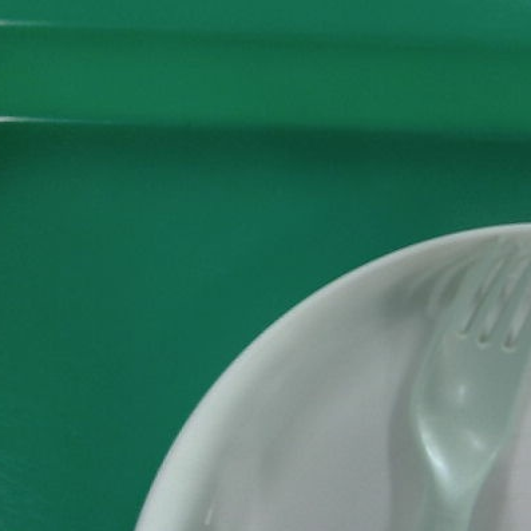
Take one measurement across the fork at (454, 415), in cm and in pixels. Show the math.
Real size ≈ 2.5 cm
Edges: (409, 402), (508, 431)
Apparent size = √((508 − 409)² + (431 − 402)²) = 103 px
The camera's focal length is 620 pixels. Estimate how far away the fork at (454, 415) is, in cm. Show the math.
Depth = focal length × real size ÷ apparent size = 620 × 2.5 ÷ 103 = 15.0 cm
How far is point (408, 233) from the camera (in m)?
0.154
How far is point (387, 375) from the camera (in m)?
0.149
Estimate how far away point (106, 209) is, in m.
0.150
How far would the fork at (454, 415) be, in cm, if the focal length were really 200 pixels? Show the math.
Depth = focal length × real size ÷ apparent size = 200 × 2.5 ÷ 103 = 4.9 cm
